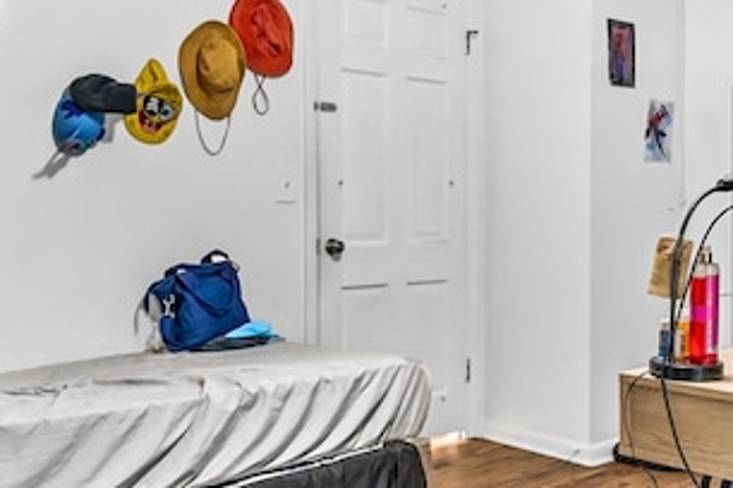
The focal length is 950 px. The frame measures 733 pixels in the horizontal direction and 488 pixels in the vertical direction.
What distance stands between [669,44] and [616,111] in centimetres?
54

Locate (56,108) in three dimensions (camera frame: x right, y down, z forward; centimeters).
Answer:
(-101, -44, 322)

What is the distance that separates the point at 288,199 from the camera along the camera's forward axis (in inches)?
149

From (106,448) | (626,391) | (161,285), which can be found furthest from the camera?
(161,285)

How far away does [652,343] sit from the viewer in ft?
14.3

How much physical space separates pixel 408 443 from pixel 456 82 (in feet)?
6.55

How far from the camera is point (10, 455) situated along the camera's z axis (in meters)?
2.18

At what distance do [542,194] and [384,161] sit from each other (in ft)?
2.38

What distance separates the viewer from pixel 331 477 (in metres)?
2.67

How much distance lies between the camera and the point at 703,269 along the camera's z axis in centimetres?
153

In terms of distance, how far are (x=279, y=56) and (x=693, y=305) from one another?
2.49 m

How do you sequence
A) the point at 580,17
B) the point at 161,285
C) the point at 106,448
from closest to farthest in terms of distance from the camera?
the point at 106,448, the point at 161,285, the point at 580,17

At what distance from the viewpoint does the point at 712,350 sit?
1542mm

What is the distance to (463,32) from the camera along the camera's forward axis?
171 inches

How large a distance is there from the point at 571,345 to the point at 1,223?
7.64 ft

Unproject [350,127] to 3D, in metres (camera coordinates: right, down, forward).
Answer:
(-0.06, -0.48, 3.99)

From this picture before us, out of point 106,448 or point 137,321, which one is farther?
point 137,321

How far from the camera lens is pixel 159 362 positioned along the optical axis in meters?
3.00

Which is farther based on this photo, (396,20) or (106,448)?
(396,20)

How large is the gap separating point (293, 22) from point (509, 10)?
43.2 inches

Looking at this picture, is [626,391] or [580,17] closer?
[626,391]

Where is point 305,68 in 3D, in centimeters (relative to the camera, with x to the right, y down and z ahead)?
(-24, -70, 383)

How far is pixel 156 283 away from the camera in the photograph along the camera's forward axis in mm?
3412
